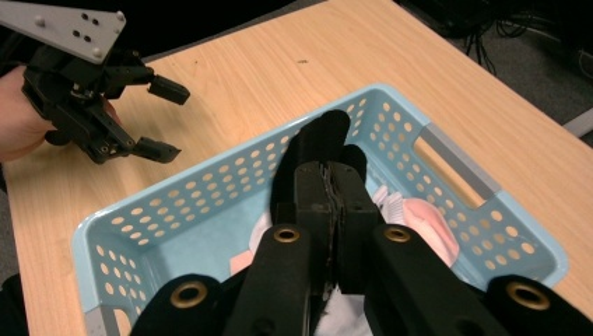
(1) Can you tell how far the point at 165,128 is from the camera?
Solution: About 36.8 cm.
(2) Can you tell how far the point at 248,135 is from the camera?
Solution: About 36.4 cm.
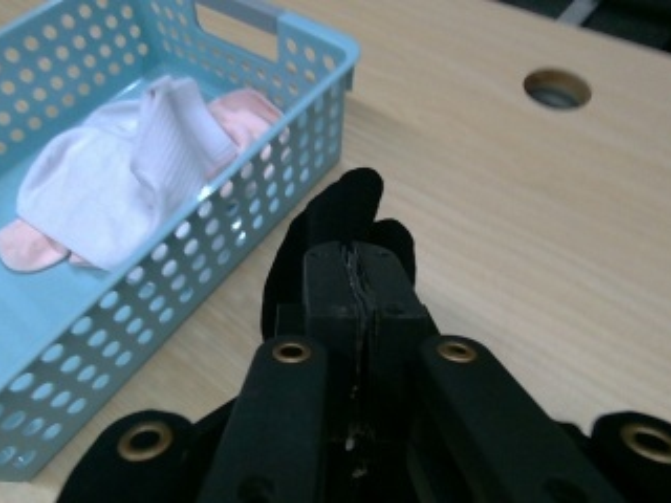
(3) Can you tell how far the point at 531,298 is from the camera?
Solution: About 26.8 cm.
(4) Can you tell how far the point at 433,204 is from the camera?
Solution: About 30.3 cm.
